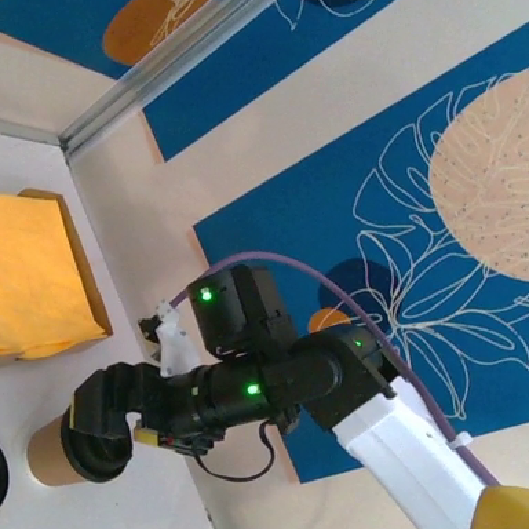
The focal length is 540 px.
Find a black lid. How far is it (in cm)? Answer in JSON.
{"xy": [99, 459], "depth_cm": 53.7}
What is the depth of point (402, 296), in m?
0.692
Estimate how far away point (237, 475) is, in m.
0.839
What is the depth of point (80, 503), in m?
0.626
